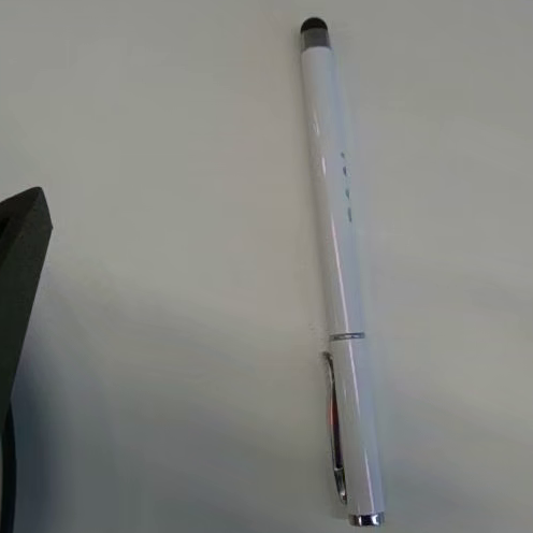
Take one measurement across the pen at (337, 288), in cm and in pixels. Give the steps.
True size ≈ 14.7 cm
Endpoints: (310, 18), (361, 524)
Apparent size = √((361 - 310)² + (524 - 18)²) = 509 px
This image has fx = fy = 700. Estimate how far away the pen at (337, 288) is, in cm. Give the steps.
Distance from the camera = focal length · true size / apparent size = 700 · 14.7 / 509 = 20.2 cm
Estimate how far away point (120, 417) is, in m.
0.193
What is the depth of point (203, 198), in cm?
20.7
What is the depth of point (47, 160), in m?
0.210
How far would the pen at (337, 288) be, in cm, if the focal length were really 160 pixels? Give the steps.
Distance from the camera = focal length · true size / apparent size = 160 · 14.7 / 509 = 4.6 cm
